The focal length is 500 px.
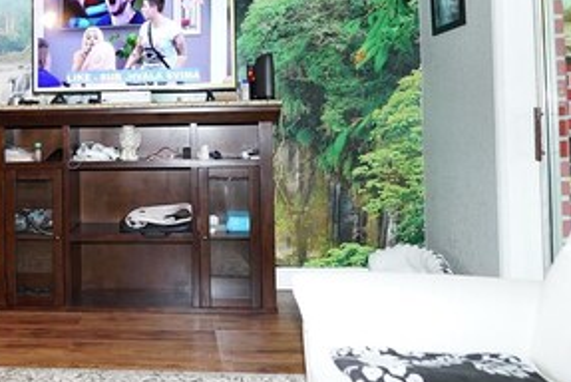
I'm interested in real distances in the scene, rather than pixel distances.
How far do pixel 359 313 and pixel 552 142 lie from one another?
1395 millimetres

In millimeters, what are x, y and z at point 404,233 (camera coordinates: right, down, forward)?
(637, 213, 3369)

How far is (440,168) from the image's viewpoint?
308cm

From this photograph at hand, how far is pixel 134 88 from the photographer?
2.83 m

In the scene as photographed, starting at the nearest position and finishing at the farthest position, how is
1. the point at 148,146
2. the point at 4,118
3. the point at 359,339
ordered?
the point at 359,339
the point at 4,118
the point at 148,146

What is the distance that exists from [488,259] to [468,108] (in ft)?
2.30

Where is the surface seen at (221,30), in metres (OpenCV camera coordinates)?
(-0.38, -0.95, 2.88)

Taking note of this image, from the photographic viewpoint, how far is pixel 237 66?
300 centimetres

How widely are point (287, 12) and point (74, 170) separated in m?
1.58

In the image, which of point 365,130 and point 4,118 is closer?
point 4,118

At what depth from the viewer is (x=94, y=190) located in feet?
9.65

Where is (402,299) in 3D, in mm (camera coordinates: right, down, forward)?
(278, 269, 1546)

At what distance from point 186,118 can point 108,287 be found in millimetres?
1175

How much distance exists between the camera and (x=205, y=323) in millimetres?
2700

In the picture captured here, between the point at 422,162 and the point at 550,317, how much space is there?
1.90 meters

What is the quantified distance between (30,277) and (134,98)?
46.9 inches

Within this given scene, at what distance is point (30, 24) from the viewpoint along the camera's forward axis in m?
2.76

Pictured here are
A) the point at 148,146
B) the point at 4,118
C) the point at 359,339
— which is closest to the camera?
the point at 359,339

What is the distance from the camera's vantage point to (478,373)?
4.60 ft

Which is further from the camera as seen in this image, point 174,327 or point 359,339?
point 174,327

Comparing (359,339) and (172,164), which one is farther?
(172,164)

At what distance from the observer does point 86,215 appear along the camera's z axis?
2.96 metres

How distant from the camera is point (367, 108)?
3213mm
